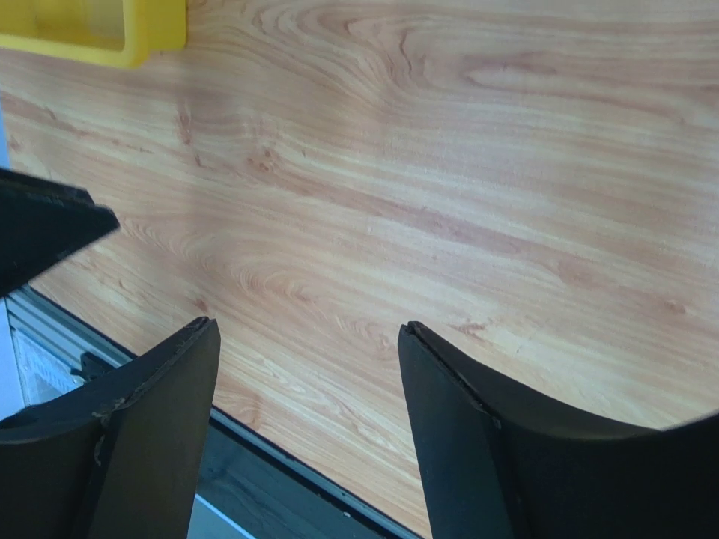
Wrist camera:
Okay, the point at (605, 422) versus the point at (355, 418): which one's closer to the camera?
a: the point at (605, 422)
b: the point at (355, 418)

a: the point at (605, 422)

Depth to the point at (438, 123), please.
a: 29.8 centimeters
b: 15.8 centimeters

a: 29.8 centimeters

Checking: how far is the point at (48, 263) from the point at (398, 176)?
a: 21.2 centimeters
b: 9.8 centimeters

a: 21.2 centimeters

